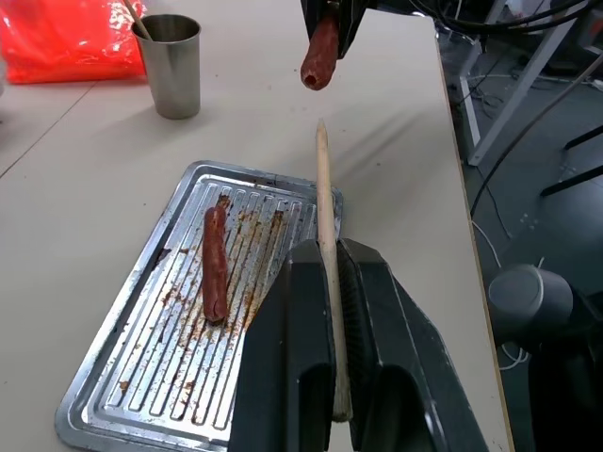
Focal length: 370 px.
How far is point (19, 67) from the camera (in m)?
0.413
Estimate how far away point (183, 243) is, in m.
0.295
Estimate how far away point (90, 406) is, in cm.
21.0
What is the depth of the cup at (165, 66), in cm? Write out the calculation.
Actual size ≈ 5.1 cm
Edge pixels: (145, 66), (199, 66)
Size in pixels = 199 - 145 = 54 px
Depth = focal length × actual size / size in pixels = 370 × 5.1 / 54 = 34.9 cm
